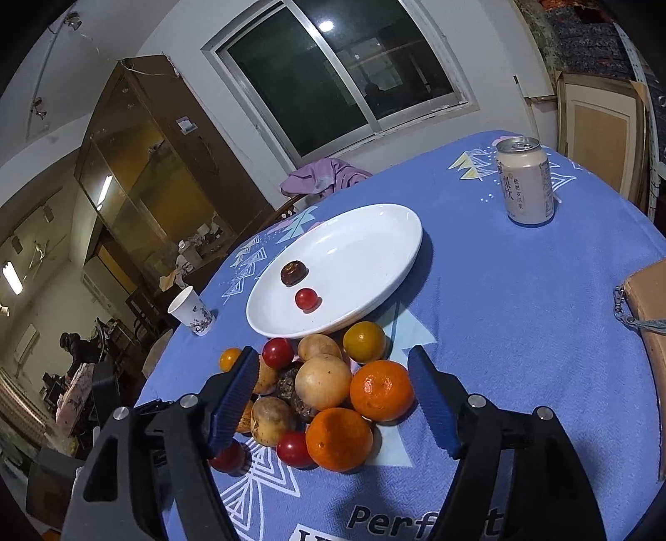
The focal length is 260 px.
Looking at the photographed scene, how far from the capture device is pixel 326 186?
1.112m

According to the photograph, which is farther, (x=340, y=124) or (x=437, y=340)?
(x=340, y=124)

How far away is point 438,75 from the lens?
0.953 m

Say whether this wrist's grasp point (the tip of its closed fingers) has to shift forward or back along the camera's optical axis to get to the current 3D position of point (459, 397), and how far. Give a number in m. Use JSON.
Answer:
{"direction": "back", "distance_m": 0.054}

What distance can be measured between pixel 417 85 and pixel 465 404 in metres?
1.533

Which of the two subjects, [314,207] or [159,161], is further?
[159,161]

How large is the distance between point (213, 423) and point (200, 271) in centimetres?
143.8

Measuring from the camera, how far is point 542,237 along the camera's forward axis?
202mm

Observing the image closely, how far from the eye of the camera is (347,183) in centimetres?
102.0

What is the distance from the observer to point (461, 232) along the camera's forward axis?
0.923 ft

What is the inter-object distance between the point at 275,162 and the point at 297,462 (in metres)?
1.541

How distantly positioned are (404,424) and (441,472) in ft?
0.156

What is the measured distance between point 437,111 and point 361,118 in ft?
1.438

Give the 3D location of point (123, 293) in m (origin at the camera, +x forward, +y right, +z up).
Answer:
(3.405, -3.737, -0.173)

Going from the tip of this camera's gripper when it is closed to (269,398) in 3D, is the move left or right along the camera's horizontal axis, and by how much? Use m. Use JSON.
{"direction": "left", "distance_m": 0.056}

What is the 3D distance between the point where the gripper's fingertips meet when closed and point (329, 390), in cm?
5.4

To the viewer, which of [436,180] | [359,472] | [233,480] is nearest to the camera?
[359,472]

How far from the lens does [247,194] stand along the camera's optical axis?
4.654 feet

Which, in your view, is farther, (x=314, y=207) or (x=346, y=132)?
(x=346, y=132)

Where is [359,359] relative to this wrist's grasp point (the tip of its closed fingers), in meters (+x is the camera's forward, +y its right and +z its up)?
(0.077, 0.020, -0.027)

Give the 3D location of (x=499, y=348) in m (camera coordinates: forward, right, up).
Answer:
(0.161, 0.124, -0.049)

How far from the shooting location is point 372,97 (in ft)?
3.711

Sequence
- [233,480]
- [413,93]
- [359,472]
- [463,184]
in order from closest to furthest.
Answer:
1. [359,472]
2. [233,480]
3. [463,184]
4. [413,93]

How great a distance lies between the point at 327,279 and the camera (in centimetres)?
35.1

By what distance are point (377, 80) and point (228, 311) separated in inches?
54.21

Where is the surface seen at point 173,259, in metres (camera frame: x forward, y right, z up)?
(1.663, -1.219, 0.188)

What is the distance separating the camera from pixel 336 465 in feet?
0.445
